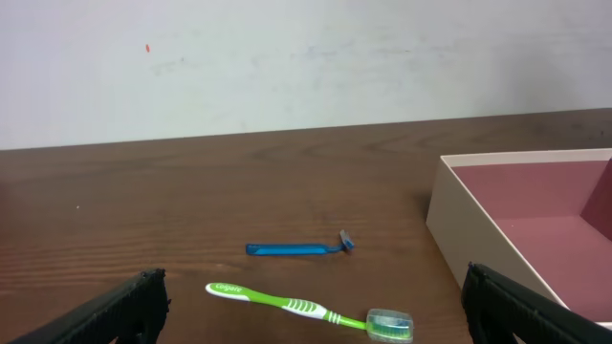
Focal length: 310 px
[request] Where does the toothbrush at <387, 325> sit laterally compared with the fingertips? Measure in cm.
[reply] 6.4 right
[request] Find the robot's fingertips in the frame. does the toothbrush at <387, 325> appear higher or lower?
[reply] lower
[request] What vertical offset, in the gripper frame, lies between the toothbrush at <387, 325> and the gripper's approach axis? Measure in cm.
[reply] 14.6 down
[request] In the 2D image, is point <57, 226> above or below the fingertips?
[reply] above
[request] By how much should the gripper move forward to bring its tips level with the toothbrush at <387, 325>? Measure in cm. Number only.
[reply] 9.7
